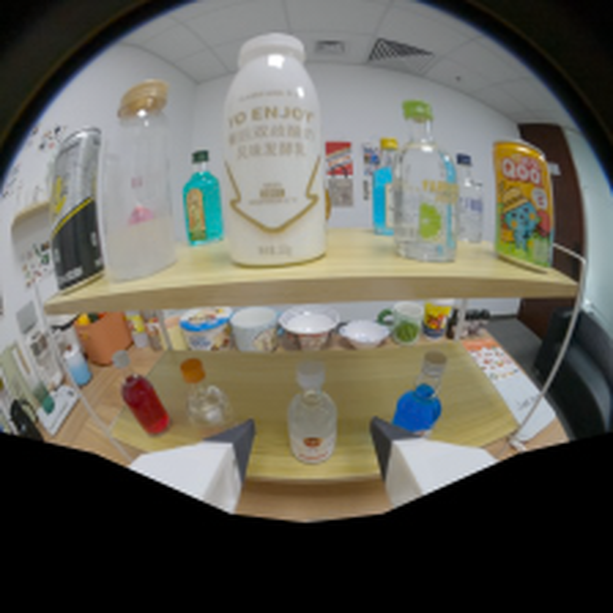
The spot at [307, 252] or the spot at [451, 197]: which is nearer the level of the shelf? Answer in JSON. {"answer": "spot at [307, 252]"}
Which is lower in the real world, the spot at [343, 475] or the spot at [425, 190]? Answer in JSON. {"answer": "spot at [343, 475]"}
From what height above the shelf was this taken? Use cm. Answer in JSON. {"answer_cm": 19.9}
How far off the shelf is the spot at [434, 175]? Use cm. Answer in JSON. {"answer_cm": 21.6}
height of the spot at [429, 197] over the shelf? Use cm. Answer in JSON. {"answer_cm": 20.4}
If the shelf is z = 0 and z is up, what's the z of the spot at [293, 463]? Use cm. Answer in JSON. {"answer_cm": 0.0}
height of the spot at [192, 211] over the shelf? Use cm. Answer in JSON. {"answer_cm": 20.4}
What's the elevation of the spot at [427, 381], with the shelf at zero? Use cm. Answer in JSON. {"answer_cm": 8.2}
